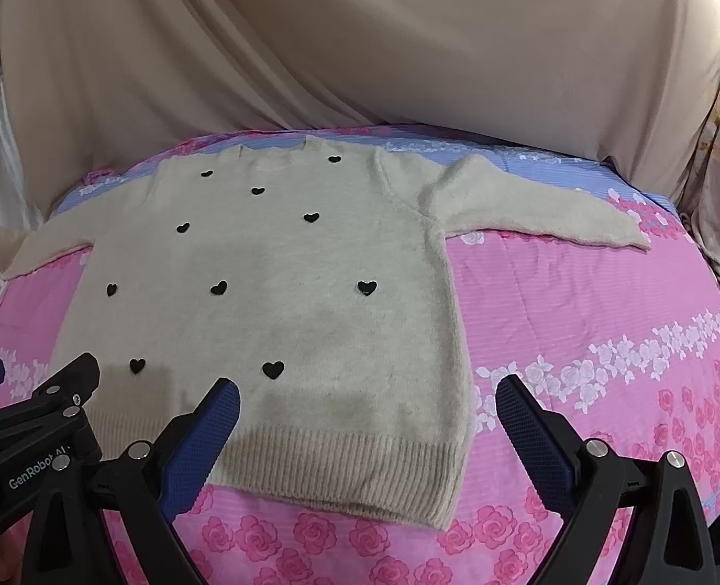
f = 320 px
Could you estimate how far the surface at (611, 175) is from the camera?
(A) 15 cm
(B) 23 cm
(C) 36 cm
(D) 55 cm

D

Could you estimate how far the sleeve at (534, 212) is from the camera?
(A) 10 cm
(B) 46 cm
(C) 28 cm
(D) 17 cm

B

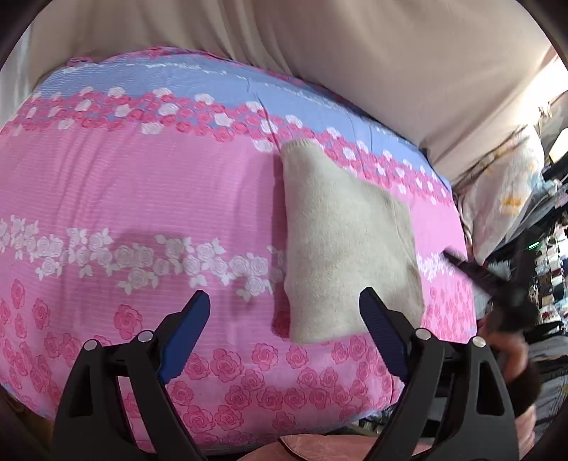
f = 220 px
Could you estimate how far the pink floral bedspread at (142, 199) is from the camera?
(A) 24 cm
(B) 13 cm

A

Could you estimate how far the surface at (323, 111) is from the camera?
(A) 51 cm
(B) 27 cm

A

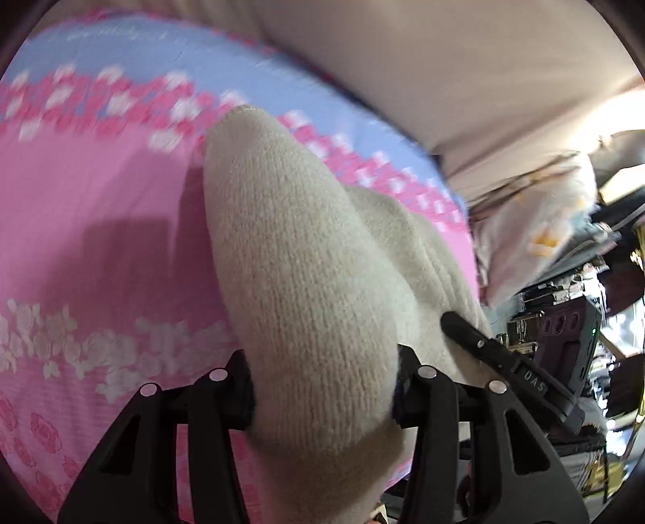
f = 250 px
Could you estimate how far the cream knitted garment at (306, 250) is from the camera?
(A) 5 cm
(B) 2 cm
(C) 1 cm
(D) 9 cm

D

Could you estimate how far the surface at (184, 418) is from the camera?
(A) 6 cm
(B) 3 cm

A

